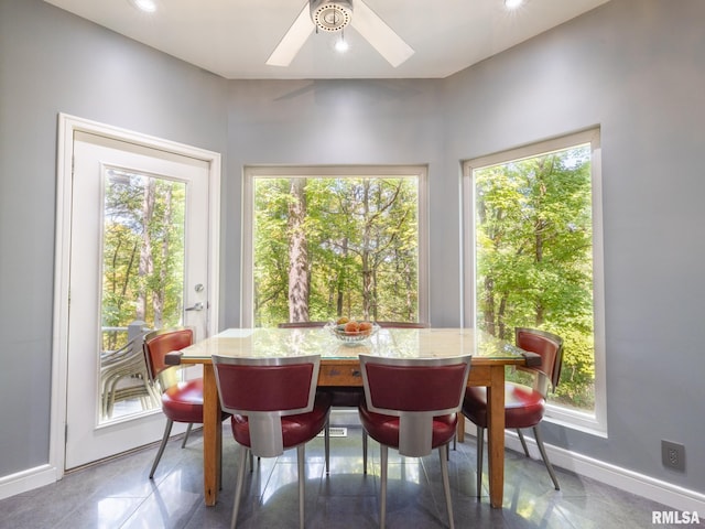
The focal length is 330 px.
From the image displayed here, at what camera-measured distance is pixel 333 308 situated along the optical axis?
2.98m

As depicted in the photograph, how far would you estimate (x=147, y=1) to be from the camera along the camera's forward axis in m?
2.01

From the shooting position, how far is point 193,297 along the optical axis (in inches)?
105

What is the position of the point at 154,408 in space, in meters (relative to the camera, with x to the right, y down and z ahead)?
(-1.46, 1.06, 2.44)

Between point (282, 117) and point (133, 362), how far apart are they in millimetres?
2255

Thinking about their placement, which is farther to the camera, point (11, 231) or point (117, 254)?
point (117, 254)

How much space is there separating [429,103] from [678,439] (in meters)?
2.79

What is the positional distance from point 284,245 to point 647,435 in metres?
2.78

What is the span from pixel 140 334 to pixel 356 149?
2.23 meters

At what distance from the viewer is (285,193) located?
9.81 ft

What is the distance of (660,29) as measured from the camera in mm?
1853

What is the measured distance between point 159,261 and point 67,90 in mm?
1200

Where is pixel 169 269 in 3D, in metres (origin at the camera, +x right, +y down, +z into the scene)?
(-1.42, 0.04, 2.55)

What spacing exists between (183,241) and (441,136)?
7.61 ft

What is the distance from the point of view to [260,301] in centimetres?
298

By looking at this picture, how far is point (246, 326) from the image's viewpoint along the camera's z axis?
9.57 feet

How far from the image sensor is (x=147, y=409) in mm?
2402

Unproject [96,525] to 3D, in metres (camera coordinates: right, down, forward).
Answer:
(-1.26, 1.28, 1.62)

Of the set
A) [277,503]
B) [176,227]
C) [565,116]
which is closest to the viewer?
[277,503]

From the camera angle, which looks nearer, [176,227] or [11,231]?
[11,231]

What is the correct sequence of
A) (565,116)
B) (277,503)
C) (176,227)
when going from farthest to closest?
(176,227) > (565,116) > (277,503)

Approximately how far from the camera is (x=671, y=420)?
1.79 meters

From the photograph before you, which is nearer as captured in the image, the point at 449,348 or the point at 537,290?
the point at 449,348
